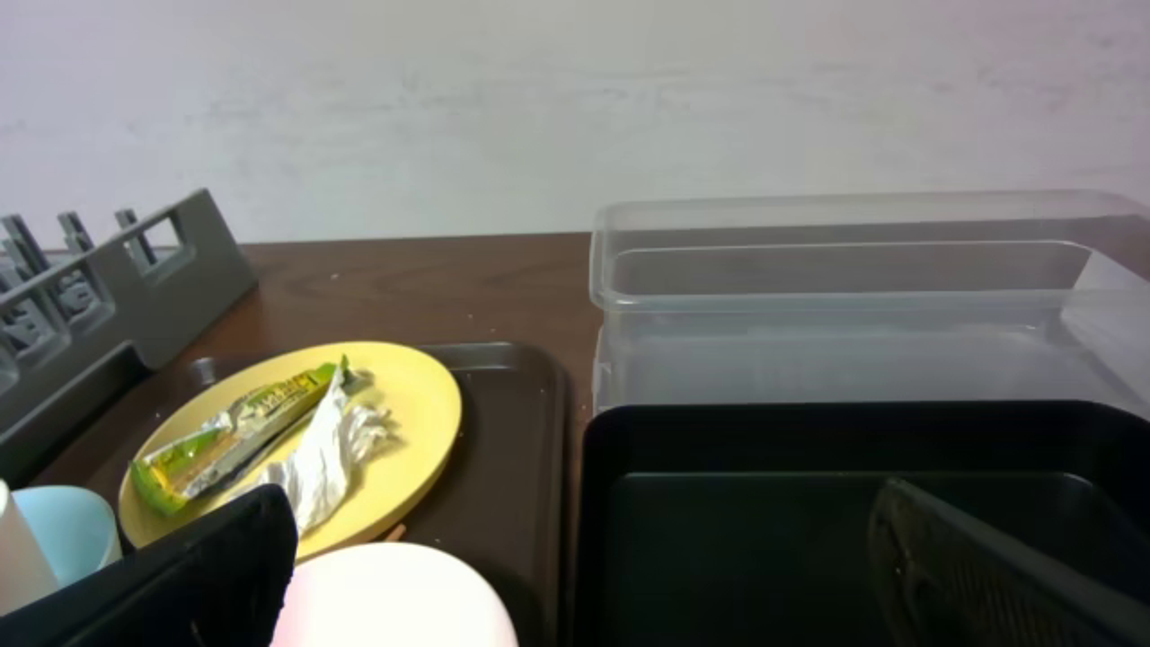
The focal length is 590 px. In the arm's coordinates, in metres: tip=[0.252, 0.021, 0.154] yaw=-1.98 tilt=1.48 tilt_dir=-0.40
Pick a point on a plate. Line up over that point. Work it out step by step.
Plate: at (405, 423)
Where the gripper would land: below the picture
Offset right in the picture: about -0.118 m
Offset up in the picture: about 0.216 m
Picture right, in the arm's axes = (cos(yaw), sin(yaw)) = (cos(-1.98), sin(-1.98)) = (-0.398, -0.917)
Picture up, in the arm's axes = (-sin(yaw), cos(yaw)) = (0.917, -0.398)
Move = offset right * picture right + offset up * picture up = -0.118 * (-0.398, -0.917) + 0.216 * (0.917, -0.398) = (0.245, 0.022) m
New position = tip + move = (0.252, 0.021) + (0.245, 0.022) = (0.497, 0.043) m
Length of the move = sqrt(0.245^2 + 0.022^2) = 0.246 m
Lined up before moving (within 0.02 m)? 0.246 >= 0.02, so no
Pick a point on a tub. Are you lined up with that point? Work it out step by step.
Tub: at (863, 306)
Where the gripper would land: below the picture
Offset right in the picture: about 0.135 m
Offset up in the picture: about 0.185 m
Picture right, in the arm's axes = (cos(yaw), sin(yaw)) = (cos(-1.98), sin(-1.98)) = (-0.398, -0.917)
Picture up, in the arm's axes = (-sin(yaw), cos(yaw)) = (0.917, -0.398)
Move = offset right * picture right + offset up * picture up = 0.135 * (-0.398, -0.917) + 0.185 * (0.917, -0.398) = (0.116, -0.197) m
New position = tip + move = (0.252, 0.021) + (0.116, -0.197) = (0.368, -0.176) m
Length of the move = sqrt(0.116^2 + (-0.197)^2) = 0.229 m
Lined up (within 0.02 m)? 0.229 >= 0.02, so no
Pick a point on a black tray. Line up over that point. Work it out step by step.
Black tray: at (809, 486)
Where the gripper would land: below the picture
Offset right in the picture: about 0.110 m
Offset up in the picture: about 0.157 m
Picture right, in the arm's axes = (cos(yaw), sin(yaw)) = (cos(-1.98), sin(-1.98)) = (-0.398, -0.917)
Picture up, in the arm's axes = (-sin(yaw), cos(yaw)) = (0.917, -0.398)
Move = offset right * picture right + offset up * picture up = 0.110 * (-0.398, -0.917) + 0.157 * (0.917, -0.398) = (0.100, -0.163) m
New position = tip + move = (0.252, 0.021) + (0.100, -0.163) = (0.352, -0.142) m
Length of the move = sqrt(0.100^2 + (-0.163)^2) = 0.191 m
Lined up before moving (within 0.02 m)? 0.191 >= 0.02, so no
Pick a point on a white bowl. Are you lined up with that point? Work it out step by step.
White bowl: at (398, 602)
Where the gripper would land: below the picture
Offset right in the picture: about -0.082 m
Offset up in the picture: about 0.081 m
Picture right, in the arm's axes = (cos(yaw), sin(yaw)) = (cos(-1.98), sin(-1.98)) = (-0.398, -0.917)
Picture up, in the arm's axes = (-sin(yaw), cos(yaw)) = (0.917, -0.398)
Move = offset right * picture right + offset up * picture up = -0.082 * (-0.398, -0.917) + 0.081 * (0.917, -0.398) = (0.107, 0.043) m
New position = tip + move = (0.252, 0.021) + (0.107, 0.043) = (0.359, 0.064) m
Length of the move = sqrt(0.107^2 + 0.043^2) = 0.115 m
Lined up (within 0.02 m)? 0.115 >= 0.02, so no
